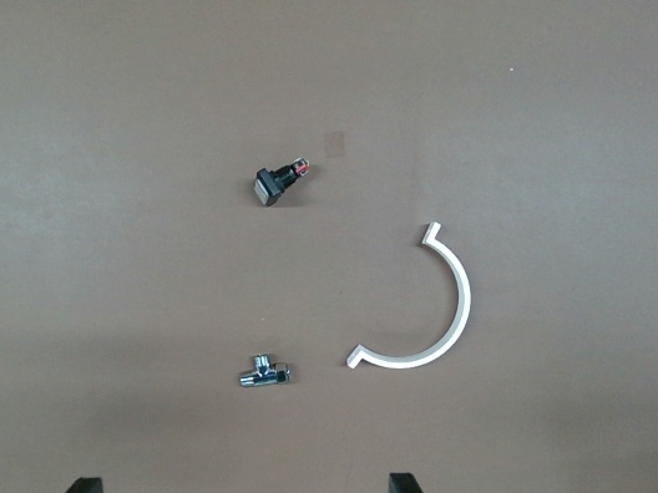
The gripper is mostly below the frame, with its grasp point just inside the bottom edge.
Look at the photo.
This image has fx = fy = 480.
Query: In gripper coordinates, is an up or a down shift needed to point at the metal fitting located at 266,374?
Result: down
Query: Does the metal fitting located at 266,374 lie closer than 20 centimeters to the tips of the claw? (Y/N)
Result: N
